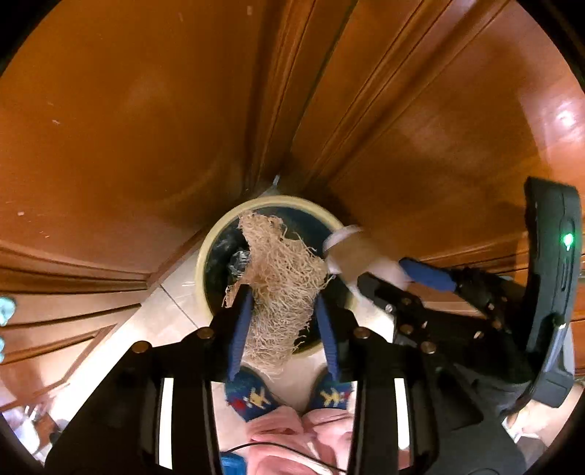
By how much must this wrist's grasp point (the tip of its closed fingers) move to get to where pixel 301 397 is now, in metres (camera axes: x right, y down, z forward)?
(0.047, 0.505, 0.475)

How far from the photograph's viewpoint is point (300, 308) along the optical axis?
127mm

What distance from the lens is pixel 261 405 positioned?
512 millimetres

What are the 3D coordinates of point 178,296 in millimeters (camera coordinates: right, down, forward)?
(-322, 176, 585)

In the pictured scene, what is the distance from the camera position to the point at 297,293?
5.01 inches

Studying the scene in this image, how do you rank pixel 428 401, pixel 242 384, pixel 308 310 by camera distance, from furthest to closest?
pixel 242 384, pixel 308 310, pixel 428 401

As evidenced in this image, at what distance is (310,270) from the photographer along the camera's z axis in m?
0.131

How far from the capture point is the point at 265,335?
13.3cm

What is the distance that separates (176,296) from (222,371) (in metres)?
0.614

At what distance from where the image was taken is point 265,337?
0.440ft

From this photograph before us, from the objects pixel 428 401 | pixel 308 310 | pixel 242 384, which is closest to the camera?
pixel 428 401

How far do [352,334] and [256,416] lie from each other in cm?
64.5

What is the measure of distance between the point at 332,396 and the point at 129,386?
2.286 ft

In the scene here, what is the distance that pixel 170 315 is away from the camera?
0.569 metres

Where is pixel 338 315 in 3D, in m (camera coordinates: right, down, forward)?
(0.022, 0.035, 0.092)

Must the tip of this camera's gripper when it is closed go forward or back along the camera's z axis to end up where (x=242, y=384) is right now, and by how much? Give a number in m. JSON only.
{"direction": "forward", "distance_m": 0.413}

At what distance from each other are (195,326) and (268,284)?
1.887 feet

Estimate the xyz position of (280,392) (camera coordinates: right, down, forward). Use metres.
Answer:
(-0.022, 0.507, 0.596)

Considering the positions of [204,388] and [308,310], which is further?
[308,310]

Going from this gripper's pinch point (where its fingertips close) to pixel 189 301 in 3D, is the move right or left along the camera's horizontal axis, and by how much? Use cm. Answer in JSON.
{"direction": "left", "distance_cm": 28.9}

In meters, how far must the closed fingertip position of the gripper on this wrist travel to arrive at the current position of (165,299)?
0.591

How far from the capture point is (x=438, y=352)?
0.056 m

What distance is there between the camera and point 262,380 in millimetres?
584

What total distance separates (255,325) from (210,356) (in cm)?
6.6

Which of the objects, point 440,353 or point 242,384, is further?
point 242,384

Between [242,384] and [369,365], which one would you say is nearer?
[369,365]

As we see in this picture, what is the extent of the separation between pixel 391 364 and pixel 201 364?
62mm
